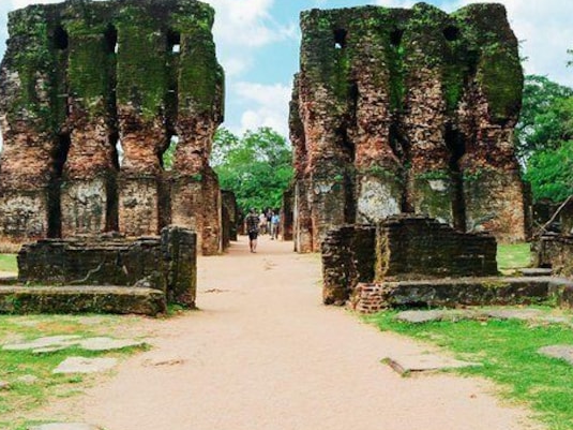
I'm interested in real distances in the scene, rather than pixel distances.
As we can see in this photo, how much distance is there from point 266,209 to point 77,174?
81.1ft

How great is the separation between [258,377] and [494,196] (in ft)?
59.4

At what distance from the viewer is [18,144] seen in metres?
23.1

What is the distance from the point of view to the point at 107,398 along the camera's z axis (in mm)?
5247

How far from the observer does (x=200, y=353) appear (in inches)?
284

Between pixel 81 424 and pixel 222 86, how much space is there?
2098cm

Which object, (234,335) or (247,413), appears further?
(234,335)

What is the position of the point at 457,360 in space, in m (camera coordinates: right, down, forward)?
(1.68, 1.43, 6.35)

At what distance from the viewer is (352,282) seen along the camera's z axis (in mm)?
10823

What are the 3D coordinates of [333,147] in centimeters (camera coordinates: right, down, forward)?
(167, -240, 2292)

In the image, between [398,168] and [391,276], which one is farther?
[398,168]

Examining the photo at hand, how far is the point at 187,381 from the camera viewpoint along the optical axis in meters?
5.97

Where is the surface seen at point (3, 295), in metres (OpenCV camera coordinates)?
(-4.12, 1.17, 9.39)

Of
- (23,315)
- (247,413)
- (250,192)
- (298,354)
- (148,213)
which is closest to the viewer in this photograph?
(247,413)

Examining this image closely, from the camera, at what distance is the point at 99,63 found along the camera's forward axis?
75.7 feet

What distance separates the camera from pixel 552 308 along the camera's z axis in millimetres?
9332

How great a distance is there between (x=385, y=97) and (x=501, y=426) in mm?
19541

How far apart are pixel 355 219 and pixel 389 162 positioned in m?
2.33

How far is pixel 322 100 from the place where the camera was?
75.3ft

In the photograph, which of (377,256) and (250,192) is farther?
(250,192)

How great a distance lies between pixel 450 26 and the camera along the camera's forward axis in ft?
78.2

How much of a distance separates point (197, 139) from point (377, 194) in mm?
6482

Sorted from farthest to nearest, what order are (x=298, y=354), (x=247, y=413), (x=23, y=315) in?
(x=23, y=315), (x=298, y=354), (x=247, y=413)
